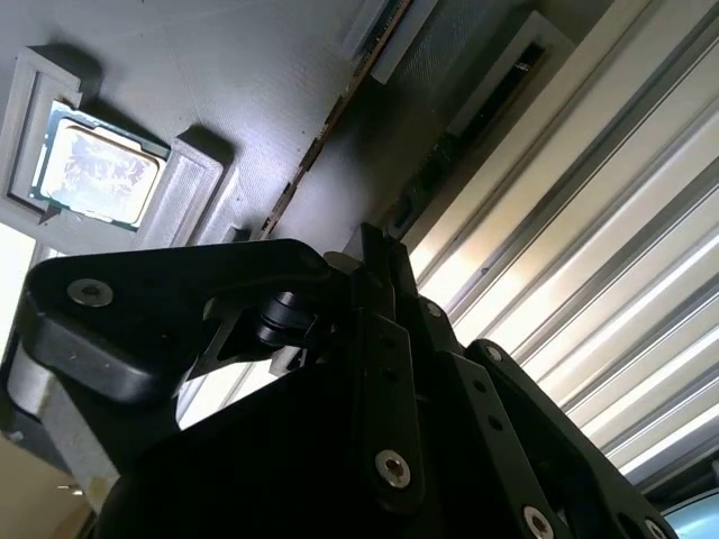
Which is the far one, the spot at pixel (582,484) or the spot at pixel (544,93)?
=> spot at pixel (544,93)
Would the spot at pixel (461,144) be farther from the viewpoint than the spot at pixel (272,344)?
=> Yes.
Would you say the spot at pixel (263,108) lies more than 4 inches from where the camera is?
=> Yes.
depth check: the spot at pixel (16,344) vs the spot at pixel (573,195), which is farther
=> spot at pixel (573,195)
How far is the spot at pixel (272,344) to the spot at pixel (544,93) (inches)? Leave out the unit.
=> 4.6
